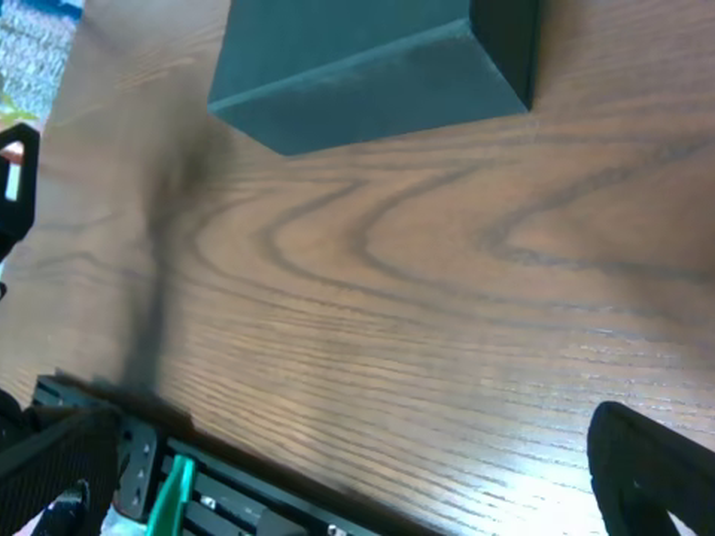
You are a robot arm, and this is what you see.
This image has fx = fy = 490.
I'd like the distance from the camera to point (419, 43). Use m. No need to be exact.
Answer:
Depth: 0.23 m.
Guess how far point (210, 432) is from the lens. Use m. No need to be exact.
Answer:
Approximately 0.38 m.
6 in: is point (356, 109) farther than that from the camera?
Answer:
Yes
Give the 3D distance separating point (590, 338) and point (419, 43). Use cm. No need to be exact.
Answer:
~16 cm
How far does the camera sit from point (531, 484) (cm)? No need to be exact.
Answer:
About 23 cm from the camera.
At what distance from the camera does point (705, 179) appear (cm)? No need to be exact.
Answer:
I'd estimate 21 cm.
